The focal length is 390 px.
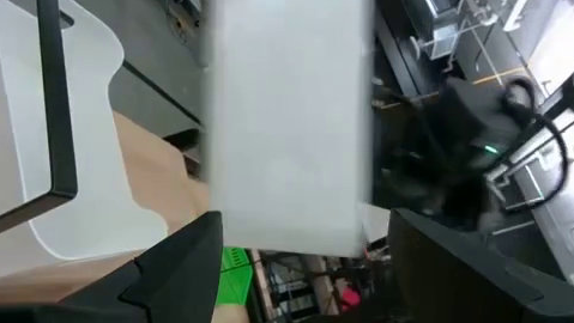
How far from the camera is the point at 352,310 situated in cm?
69.9

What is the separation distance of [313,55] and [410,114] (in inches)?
7.82

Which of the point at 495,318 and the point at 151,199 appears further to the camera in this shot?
the point at 151,199

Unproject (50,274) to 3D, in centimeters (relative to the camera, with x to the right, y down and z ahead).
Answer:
(-20.0, 9.6, 31.7)

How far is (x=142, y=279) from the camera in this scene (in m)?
0.066

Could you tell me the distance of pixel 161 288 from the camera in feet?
0.206

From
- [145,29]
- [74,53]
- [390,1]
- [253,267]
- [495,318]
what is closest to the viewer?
[495,318]

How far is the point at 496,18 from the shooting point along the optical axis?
4176mm

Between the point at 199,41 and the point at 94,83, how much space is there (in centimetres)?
436.6

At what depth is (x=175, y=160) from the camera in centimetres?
58.3

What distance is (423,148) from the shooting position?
1.056 ft

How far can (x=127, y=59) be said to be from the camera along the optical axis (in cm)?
264.3

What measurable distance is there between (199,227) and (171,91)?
131.60 inches

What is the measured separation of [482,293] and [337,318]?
0.709 metres

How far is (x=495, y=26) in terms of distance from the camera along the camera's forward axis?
4.255 metres

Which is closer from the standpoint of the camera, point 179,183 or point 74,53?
point 74,53

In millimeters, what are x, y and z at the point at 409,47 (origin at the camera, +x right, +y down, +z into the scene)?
(1494, -1405, 4819)

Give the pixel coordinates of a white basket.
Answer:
[74, 121]
